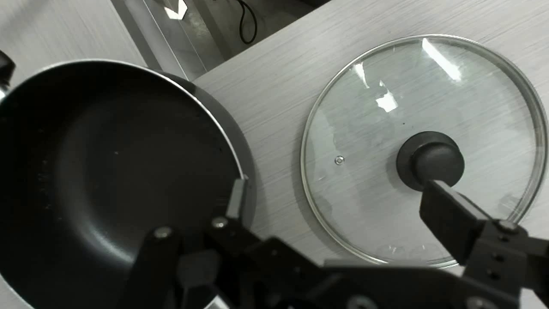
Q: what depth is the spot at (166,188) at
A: 36.3cm.
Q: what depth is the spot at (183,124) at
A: 34.8cm.
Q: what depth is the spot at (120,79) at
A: 30.6cm.
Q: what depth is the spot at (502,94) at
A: 32.2cm.
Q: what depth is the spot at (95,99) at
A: 33.4cm.
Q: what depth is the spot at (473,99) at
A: 32.5cm.
